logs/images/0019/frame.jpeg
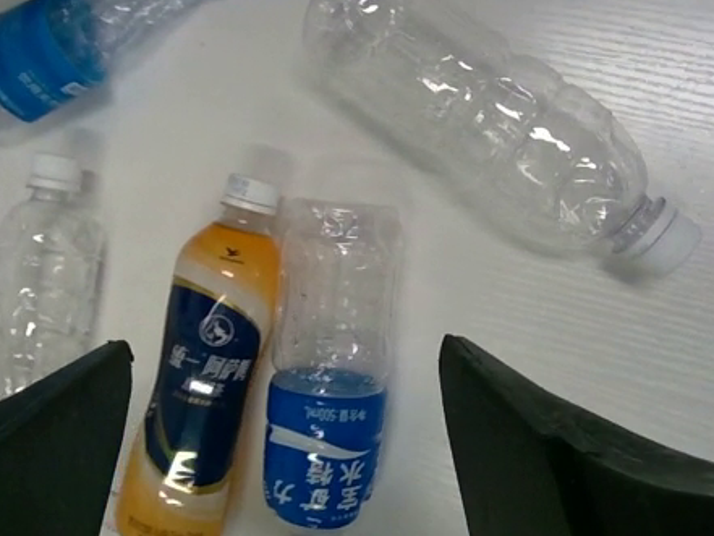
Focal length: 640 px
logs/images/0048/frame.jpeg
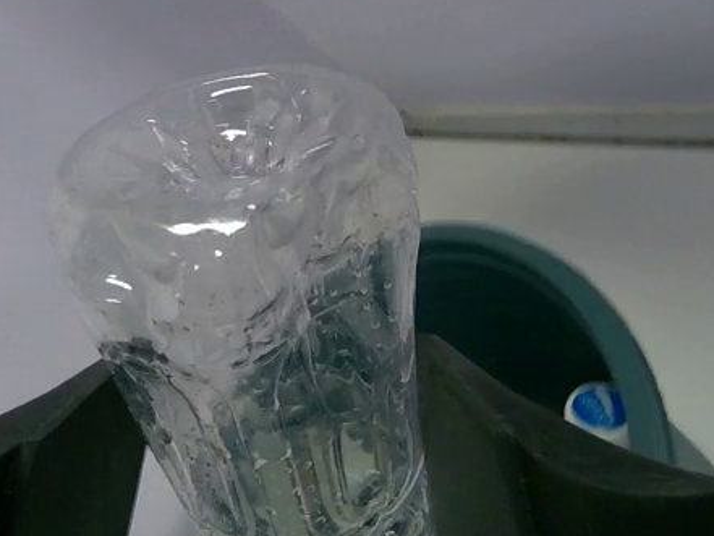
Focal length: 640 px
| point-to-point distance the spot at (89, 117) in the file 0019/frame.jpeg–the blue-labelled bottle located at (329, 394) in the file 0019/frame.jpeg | 252 mm. |
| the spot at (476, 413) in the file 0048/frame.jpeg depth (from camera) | 99 mm. |
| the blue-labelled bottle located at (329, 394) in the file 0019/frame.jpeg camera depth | 315 mm. |
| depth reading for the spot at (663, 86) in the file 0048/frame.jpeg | 526 mm. |
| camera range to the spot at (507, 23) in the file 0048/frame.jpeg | 537 mm. |
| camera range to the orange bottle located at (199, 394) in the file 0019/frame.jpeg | 336 mm. |
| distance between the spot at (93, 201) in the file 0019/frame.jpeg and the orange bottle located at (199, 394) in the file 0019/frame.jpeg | 168 mm. |
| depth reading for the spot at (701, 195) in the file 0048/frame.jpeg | 492 mm. |
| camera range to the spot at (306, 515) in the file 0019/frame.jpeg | 315 mm. |
